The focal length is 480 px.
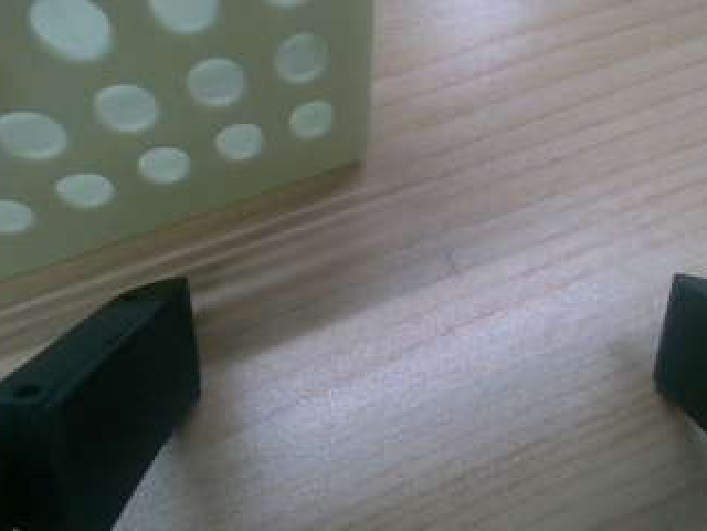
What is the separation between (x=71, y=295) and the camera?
108 millimetres

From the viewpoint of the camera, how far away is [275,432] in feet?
0.31

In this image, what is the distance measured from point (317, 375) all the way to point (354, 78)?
0.06 meters

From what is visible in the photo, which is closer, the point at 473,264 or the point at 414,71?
the point at 473,264

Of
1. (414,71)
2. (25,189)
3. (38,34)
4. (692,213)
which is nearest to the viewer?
(38,34)

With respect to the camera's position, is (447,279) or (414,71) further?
(414,71)

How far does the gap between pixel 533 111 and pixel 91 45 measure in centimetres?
10.3

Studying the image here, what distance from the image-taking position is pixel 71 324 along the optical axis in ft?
0.35

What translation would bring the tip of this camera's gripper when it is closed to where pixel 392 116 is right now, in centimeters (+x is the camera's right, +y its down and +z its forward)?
(-0.5, -4.7, 1.5)

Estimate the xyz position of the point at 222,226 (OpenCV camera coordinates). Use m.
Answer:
(-0.031, -0.009, 0.114)

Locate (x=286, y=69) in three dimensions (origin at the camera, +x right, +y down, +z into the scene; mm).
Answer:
(-12, -34, 85)

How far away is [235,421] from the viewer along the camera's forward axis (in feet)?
0.31

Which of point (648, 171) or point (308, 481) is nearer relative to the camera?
point (308, 481)

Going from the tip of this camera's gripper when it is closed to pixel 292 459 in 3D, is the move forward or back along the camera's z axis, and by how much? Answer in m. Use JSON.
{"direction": "back", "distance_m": 0.022}

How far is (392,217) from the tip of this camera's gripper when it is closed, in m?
0.02

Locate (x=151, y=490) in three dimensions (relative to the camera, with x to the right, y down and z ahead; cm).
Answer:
(-3.7, 4.2, 9.0)

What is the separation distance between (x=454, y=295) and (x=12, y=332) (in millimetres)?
95

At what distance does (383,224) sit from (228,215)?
3.7 centimetres

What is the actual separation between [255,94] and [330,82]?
0.048 feet

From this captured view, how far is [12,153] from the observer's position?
0.263ft

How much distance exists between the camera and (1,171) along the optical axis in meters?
0.08

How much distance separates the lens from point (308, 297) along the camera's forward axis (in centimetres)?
10.6

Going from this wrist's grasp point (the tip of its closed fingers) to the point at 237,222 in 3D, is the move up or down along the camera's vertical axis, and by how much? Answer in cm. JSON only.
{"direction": "up", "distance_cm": 1.8}

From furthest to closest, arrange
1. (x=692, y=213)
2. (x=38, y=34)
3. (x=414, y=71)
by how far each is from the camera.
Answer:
(x=414, y=71), (x=692, y=213), (x=38, y=34)

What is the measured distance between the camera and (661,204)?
0.11 m

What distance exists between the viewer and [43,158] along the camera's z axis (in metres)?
0.08

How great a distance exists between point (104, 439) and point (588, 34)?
0.16 metres
